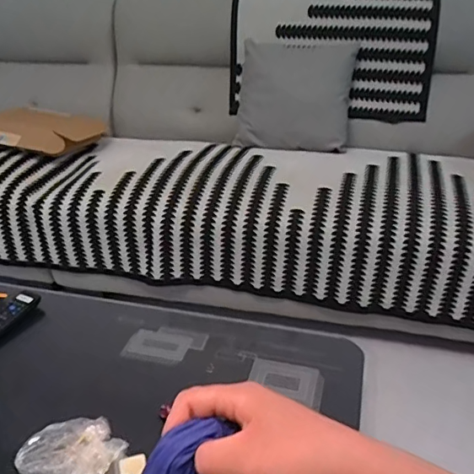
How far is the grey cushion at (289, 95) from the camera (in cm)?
155.3
